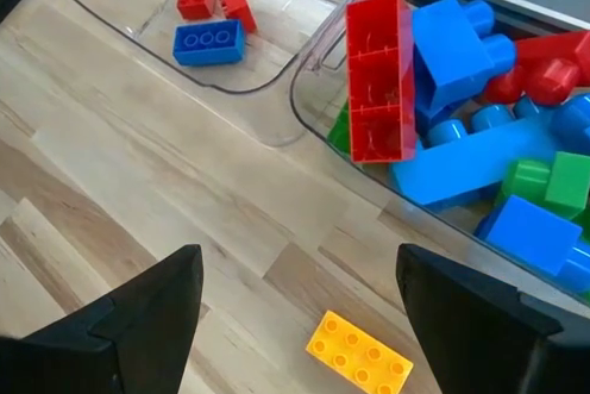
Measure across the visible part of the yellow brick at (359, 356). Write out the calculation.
True size ≈ 3.1 cm
Opposite edges: (347, 377), (372, 338)
Size in the image = √((372 - 347)² + (377 - 338)²) = 46 px
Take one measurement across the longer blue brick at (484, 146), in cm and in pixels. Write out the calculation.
True size ≈ 11.1 cm
Opposite edges: (397, 188), (549, 116)
Size in the image = √((549 - 397)² + (188 - 116)²) = 168 px
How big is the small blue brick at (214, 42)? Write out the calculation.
True size ≈ 7.0 cm
Opposite edges: (174, 46), (244, 40)
Size in the image = √((244 - 174)² + (46 - 40)²) = 70 px
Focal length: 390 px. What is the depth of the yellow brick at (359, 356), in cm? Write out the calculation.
Depth = focal length · true size / size in the image = 390 · 3.1 / 46 = 26.3 cm
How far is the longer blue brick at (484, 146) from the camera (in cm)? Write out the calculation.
Depth = focal length · true size / size in the image = 390 · 11.1 / 168 = 25.8 cm
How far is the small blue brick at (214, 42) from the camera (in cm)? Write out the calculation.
Depth = focal length · true size / size in the image = 390 · 7.0 / 70 = 39.0 cm
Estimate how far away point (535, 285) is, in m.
0.26
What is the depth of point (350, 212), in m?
0.31
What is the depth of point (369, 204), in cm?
30.7
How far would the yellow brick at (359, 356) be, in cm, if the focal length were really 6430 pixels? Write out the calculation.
Depth = focal length · true size / size in the image = 6430 · 3.1 / 46 = 433.3 cm
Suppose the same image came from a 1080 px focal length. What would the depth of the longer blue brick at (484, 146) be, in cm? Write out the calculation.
Depth = focal length · true size / size in the image = 1080 · 11.1 / 168 = 71.4 cm
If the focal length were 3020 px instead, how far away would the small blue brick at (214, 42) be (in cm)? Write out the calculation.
Depth = focal length · true size / size in the image = 3020 · 7.0 / 70 = 302.0 cm
